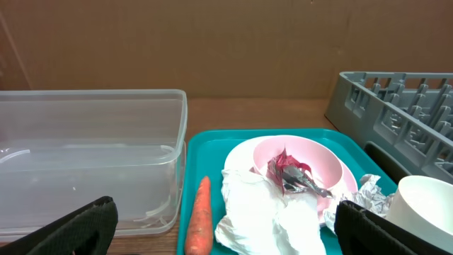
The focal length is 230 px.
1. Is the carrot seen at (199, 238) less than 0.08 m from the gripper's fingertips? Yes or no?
no
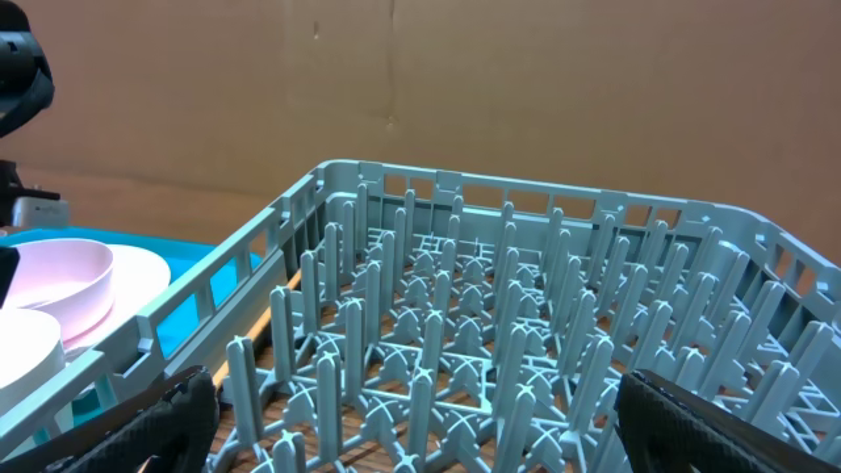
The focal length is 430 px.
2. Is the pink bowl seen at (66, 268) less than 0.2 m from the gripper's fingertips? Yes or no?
no
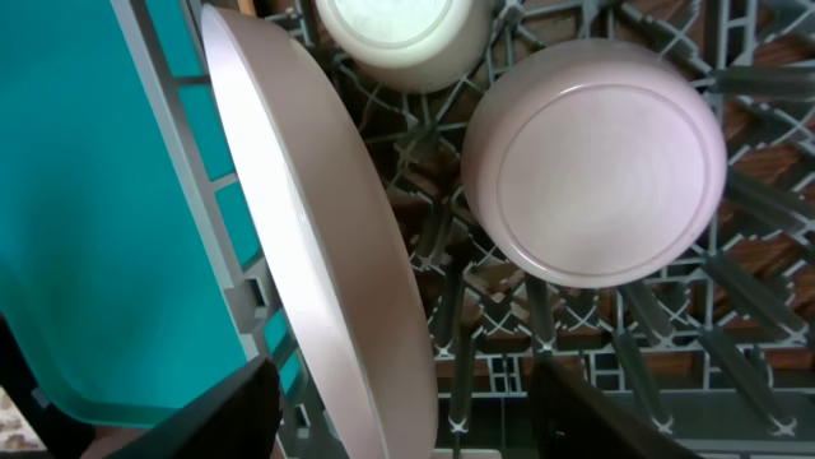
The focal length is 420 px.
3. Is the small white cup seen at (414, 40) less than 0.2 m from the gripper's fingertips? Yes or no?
yes
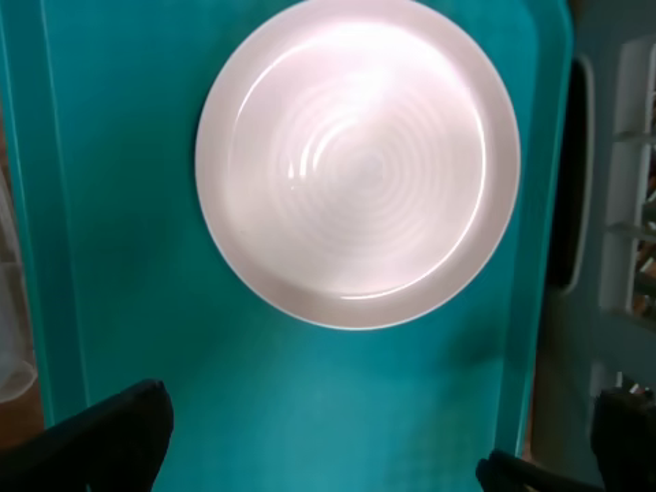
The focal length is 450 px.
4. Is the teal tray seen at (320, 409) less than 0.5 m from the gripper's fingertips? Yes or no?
yes
